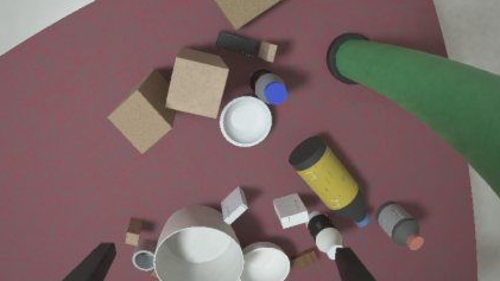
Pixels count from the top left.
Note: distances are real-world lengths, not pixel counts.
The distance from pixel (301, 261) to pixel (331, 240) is 13 centimeters.
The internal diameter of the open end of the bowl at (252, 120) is 8 centimeters.
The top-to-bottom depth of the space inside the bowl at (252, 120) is 2 centimeters.
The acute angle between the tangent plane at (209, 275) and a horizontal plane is 82°.
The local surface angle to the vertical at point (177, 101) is 90°.
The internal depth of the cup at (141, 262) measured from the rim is 4 centimeters.
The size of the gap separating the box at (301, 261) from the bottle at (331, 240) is 4 centimeters.
